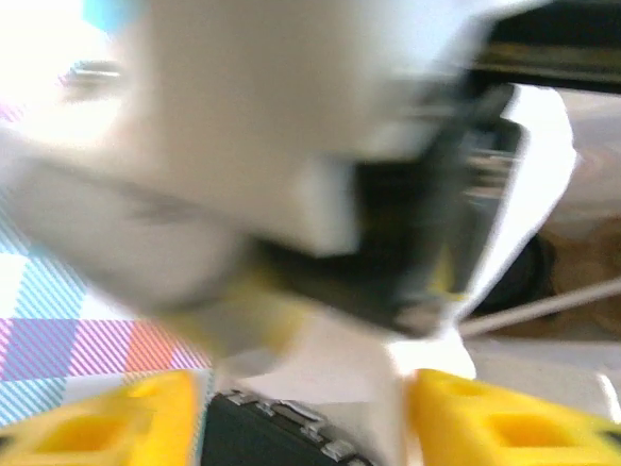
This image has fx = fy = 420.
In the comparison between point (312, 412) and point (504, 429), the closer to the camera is point (504, 429).
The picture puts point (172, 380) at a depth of 8.2 cm.
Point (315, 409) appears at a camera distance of 62.8 cm.
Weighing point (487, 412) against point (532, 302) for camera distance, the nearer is point (487, 412).
